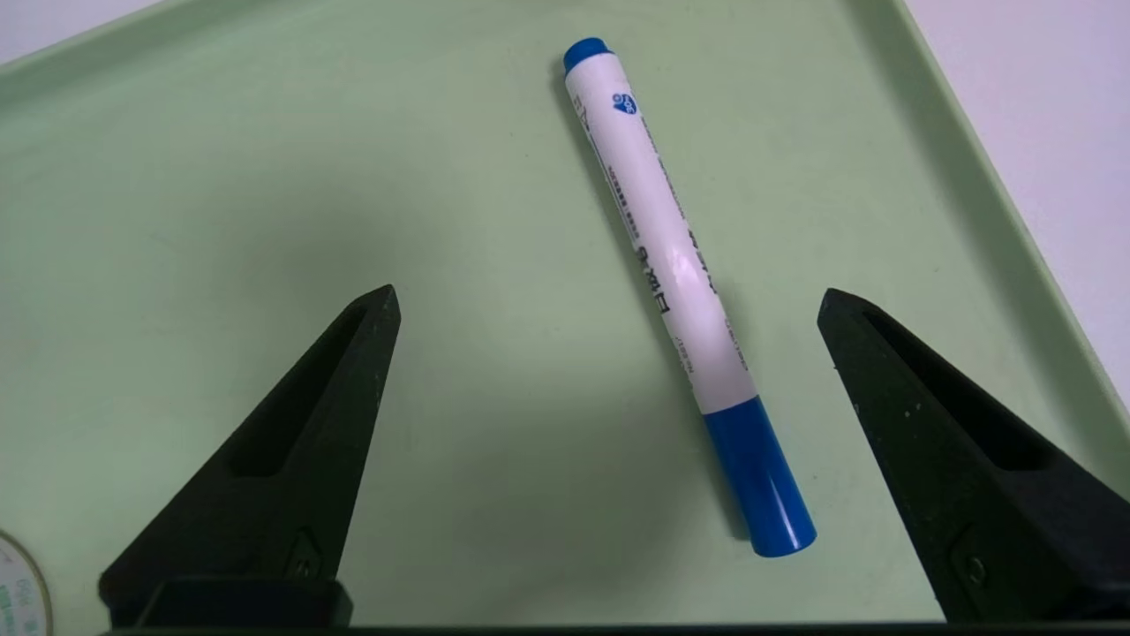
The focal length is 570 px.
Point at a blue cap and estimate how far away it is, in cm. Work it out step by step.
Location: (759, 477)
Edge pixels: (733, 407), (790, 553)
Size in the image = √((790 - 733)² + (553 - 407)²) = 157 px
Actual size ≈ 3.8 cm
Distance from the camera = focal length · actual size / size in the image = 570 · 3.8 / 157 = 13.8 cm
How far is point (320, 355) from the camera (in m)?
0.096
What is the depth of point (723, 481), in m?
0.155
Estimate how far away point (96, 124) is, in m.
0.175
